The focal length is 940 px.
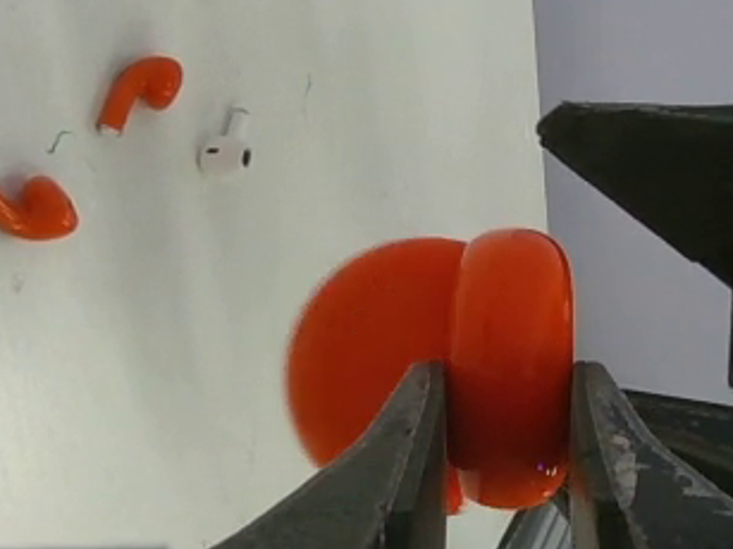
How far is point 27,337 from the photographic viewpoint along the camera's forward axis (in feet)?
0.805

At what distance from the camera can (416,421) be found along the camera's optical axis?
4.49 inches

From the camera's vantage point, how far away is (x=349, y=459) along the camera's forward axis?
0.102 metres

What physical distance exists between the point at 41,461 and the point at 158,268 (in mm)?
66

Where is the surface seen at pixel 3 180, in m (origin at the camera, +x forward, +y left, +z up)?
(0.238, 0.085, 0.023)

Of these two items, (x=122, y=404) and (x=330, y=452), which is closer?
(x=330, y=452)

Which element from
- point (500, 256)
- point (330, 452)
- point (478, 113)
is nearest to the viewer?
point (500, 256)

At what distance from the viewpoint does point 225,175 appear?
1.049 ft

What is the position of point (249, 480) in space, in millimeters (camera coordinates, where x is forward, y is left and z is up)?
(337, 39, -72)

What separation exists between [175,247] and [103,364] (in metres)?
0.045

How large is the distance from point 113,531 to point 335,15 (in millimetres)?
223

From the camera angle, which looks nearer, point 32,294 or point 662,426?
point 662,426

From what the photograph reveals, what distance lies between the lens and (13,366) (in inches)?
9.51

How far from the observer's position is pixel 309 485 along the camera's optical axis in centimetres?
9.6

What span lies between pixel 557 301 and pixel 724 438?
0.044m

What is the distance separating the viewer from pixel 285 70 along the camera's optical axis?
35.7 cm

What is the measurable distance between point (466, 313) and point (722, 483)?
0.057 meters

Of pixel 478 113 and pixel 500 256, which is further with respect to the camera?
pixel 478 113

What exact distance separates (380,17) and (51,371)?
0.248m

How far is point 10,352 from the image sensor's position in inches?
9.47

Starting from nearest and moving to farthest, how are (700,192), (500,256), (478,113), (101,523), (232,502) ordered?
(500,256) < (700,192) < (101,523) < (232,502) < (478,113)

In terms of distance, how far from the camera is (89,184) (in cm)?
26.4

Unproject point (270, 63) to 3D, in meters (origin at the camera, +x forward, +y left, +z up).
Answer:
(0.348, 0.034, 0.077)
